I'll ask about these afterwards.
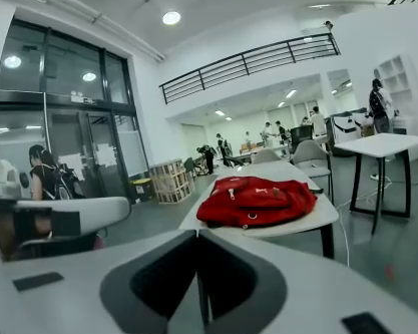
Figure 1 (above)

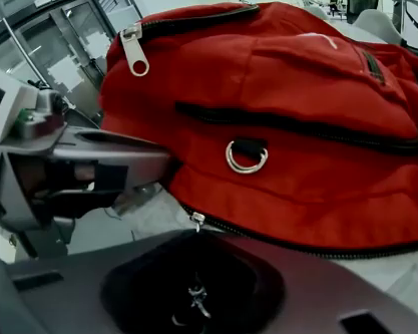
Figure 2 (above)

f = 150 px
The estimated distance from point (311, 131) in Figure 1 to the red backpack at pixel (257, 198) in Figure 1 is 3.10m.
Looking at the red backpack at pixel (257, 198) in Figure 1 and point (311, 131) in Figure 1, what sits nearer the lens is the red backpack at pixel (257, 198) in Figure 1.
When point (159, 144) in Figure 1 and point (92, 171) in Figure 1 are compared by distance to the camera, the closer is point (92, 171) in Figure 1.
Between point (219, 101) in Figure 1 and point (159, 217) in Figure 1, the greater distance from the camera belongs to point (219, 101) in Figure 1.
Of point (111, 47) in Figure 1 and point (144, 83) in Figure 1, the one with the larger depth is point (144, 83) in Figure 1.
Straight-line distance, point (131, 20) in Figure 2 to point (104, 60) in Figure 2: 1.25m.
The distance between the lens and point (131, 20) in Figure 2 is 2.25m.
